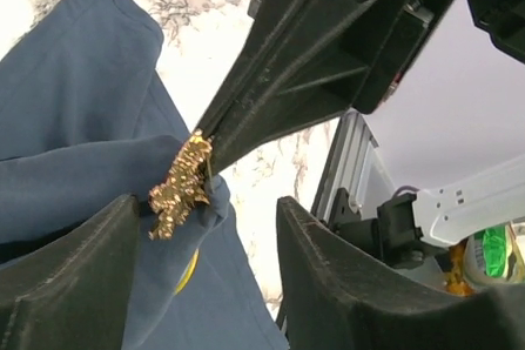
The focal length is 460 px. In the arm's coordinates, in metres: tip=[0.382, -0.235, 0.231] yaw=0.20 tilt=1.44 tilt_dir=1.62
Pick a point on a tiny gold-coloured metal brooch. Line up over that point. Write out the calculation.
Tiny gold-coloured metal brooch: at (174, 197)
Going straight down, the gripper lands at: (183, 213)
Error right in the image ≈ -0.010 m
Error up in the image ≈ 0.001 m
Image right, in the arm's axes = (cos(yaw), sin(yaw)) = (cos(0.20), sin(0.20)) = (0.980, 0.199)
Image up, in the arm's axes = (-sin(yaw), cos(yaw)) = (-0.199, 0.980)
Move = error right × image right + error up × image up = -0.010 × (0.980, 0.199) + 0.001 × (-0.199, 0.980) = (-0.010, -0.001) m
Target = tip + move = (0.382, -0.235) + (-0.010, -0.001) = (0.372, -0.236) m
Distance to move = √((-0.010)² + (-0.001)²) = 0.010 m
Lined up before the move (within 0.02 m)? 0.010 < 0.02, so yes
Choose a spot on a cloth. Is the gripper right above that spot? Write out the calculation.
Cloth: at (73, 123)
Going straight down, the gripper lands at: (183, 213)
Error right in the image ≈ 0.049 m (measured parallel to the ground, though from here the point appears left of the landing spot)
Error up in the image ≈ 0.133 m
Image right, in the arm's axes = (cos(yaw), sin(yaw)) = (cos(0.20), sin(0.20)) = (0.980, 0.199)
Image up, in the arm's axes = (-sin(yaw), cos(yaw)) = (-0.199, 0.980)
Move = error right × image right + error up × image up = 0.049 × (0.980, 0.199) + 0.133 × (-0.199, 0.980) = (0.022, 0.140) m
Target = tip + move = (0.382, -0.235) + (0.022, 0.140) = (0.404, -0.095) m
Distance to move = √(0.022² + 0.140²) = 0.142 m
Lined up (within 0.02 m)? 0.142 ≥ 0.02, so no
